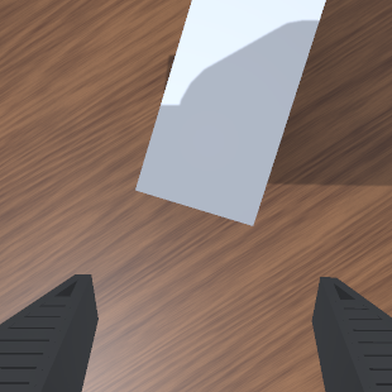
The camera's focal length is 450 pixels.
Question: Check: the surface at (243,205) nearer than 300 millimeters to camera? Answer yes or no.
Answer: yes

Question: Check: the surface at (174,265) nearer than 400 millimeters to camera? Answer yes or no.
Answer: yes

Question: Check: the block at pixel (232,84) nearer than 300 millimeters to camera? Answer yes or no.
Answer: yes

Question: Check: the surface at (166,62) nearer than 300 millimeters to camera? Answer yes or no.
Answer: yes

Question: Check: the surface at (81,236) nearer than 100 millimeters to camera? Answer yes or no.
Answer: no

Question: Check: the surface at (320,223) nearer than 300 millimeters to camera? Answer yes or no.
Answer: yes

